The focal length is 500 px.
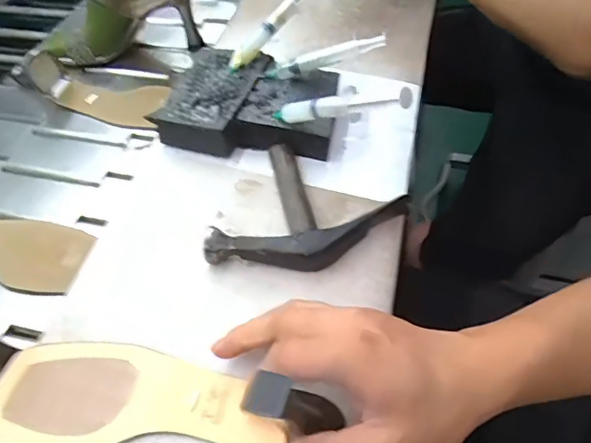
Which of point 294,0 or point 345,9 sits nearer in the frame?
point 294,0

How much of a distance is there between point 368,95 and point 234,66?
153 millimetres

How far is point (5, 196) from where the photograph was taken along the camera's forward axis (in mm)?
535

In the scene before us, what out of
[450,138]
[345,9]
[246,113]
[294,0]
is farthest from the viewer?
[450,138]

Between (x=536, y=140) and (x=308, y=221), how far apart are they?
45.6cm

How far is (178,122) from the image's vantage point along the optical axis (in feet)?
1.51

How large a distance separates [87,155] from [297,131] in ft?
0.90

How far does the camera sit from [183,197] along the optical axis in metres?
0.46

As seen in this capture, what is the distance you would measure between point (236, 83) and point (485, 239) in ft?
1.76

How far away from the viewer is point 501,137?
70.6cm

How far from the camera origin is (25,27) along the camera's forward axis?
0.77 metres

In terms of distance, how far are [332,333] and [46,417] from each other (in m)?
0.20

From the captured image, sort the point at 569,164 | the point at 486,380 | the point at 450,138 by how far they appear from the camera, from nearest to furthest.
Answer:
the point at 486,380 → the point at 569,164 → the point at 450,138

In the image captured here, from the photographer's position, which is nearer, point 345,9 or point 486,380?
point 486,380

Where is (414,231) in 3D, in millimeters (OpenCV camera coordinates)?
(218, 18, 908)

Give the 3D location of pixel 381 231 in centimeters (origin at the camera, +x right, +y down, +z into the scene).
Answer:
(7.2, 0.8, 41.3)

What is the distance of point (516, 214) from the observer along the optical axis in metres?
0.79

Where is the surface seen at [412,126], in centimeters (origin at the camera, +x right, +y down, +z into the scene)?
(11.6, -9.4, 49.0)

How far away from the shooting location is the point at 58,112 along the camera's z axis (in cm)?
62.4

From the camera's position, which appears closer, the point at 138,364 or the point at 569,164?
the point at 138,364

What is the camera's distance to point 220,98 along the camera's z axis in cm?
48.2

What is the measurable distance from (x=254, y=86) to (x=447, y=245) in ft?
1.68

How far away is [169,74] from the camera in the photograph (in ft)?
2.18
